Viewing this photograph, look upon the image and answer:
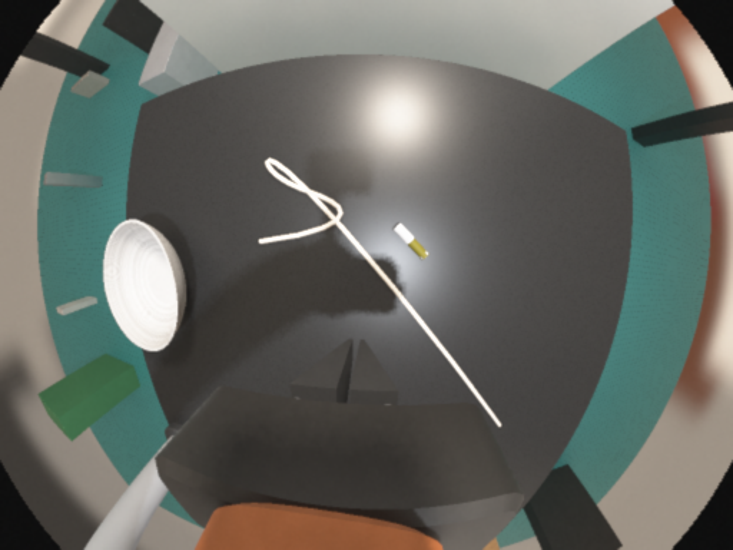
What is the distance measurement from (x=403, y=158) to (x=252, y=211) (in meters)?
0.175

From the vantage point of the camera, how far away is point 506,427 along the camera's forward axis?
310mm

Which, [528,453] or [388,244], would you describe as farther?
[528,453]

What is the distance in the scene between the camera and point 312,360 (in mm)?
292

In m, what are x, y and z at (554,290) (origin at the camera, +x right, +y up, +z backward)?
(0.245, -0.020, -0.269)

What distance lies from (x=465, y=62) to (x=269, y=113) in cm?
48.0

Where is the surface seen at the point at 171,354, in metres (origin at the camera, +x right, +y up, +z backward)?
(-0.304, -0.124, -0.302)

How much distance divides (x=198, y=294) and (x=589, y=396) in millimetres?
655

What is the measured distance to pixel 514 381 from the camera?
29.4 cm

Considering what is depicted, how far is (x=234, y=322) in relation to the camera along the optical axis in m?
0.287

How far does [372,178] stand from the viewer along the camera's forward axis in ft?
0.833

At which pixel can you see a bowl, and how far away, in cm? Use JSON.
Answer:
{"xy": [143, 284], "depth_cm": 27.7}

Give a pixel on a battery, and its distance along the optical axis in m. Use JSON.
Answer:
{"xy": [411, 241], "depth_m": 0.254}

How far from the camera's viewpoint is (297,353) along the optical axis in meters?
0.291

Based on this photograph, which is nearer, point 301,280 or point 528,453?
point 301,280

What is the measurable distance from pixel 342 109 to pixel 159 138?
273 mm

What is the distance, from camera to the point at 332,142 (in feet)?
0.812

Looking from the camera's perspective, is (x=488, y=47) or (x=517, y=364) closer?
(x=517, y=364)

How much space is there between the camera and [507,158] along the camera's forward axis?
24.4 centimetres
